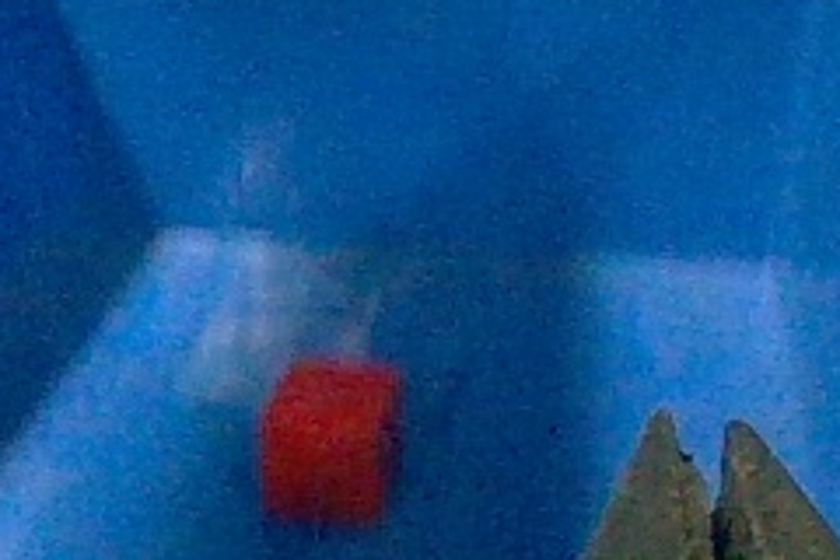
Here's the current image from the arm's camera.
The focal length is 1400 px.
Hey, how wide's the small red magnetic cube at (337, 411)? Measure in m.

0.040 metres

